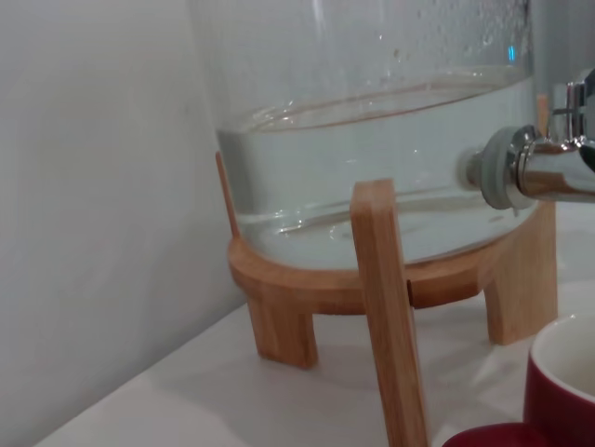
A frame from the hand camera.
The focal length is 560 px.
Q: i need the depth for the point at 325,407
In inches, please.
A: 12.4
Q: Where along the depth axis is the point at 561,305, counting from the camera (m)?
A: 0.370
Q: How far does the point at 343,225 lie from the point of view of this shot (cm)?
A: 22.7
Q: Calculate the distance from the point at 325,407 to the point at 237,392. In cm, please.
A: 6.0
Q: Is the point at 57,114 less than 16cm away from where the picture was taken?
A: nope
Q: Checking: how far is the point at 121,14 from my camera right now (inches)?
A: 14.2
